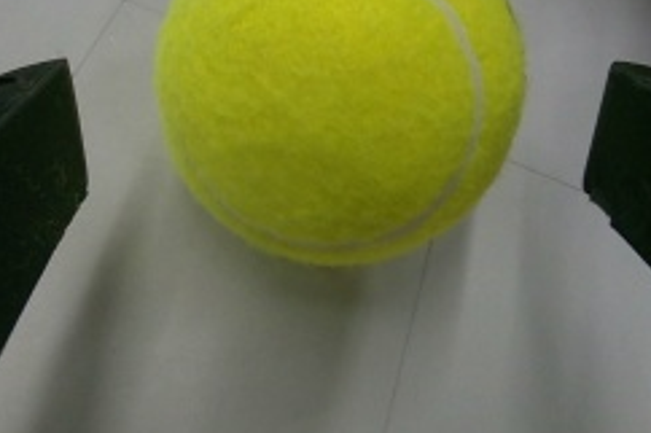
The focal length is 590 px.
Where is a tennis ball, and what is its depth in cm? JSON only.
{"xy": [340, 52], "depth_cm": 7.9}
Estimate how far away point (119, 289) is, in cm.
11.8
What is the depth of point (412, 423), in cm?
11.8
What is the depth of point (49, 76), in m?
0.086
